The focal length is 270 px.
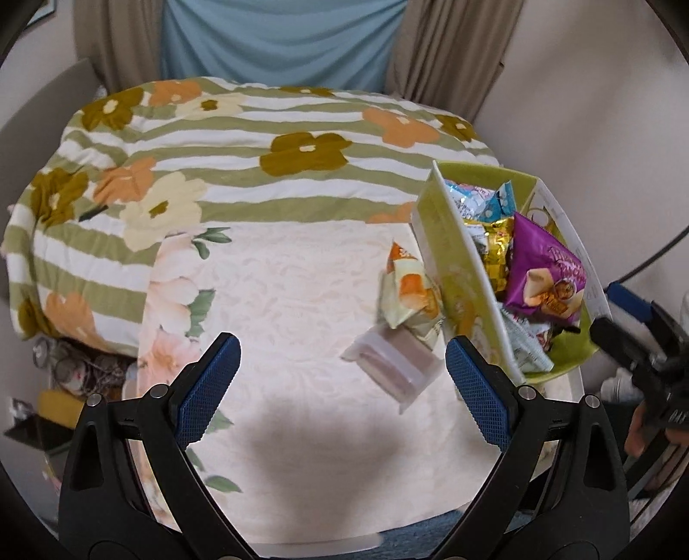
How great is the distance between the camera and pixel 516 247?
0.26 meters

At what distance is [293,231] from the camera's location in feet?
1.27

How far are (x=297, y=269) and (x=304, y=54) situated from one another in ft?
4.30

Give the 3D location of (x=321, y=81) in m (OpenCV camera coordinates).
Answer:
(-0.128, -0.993, 1.199)

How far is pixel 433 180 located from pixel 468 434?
33.8 centimetres

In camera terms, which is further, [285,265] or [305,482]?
[285,265]

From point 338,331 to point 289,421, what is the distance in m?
0.12

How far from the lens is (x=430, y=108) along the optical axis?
44.46 inches

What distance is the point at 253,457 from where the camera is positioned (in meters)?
0.22

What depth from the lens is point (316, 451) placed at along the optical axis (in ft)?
0.76

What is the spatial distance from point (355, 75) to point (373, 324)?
140.4 centimetres

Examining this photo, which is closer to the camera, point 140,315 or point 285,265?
point 285,265

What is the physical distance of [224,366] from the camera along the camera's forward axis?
0.09 metres

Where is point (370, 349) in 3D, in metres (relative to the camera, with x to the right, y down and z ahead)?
(0.028, 0.094, 0.278)

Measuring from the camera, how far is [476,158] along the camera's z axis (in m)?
0.91

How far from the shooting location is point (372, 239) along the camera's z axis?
0.40 meters

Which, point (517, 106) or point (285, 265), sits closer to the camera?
point (285, 265)
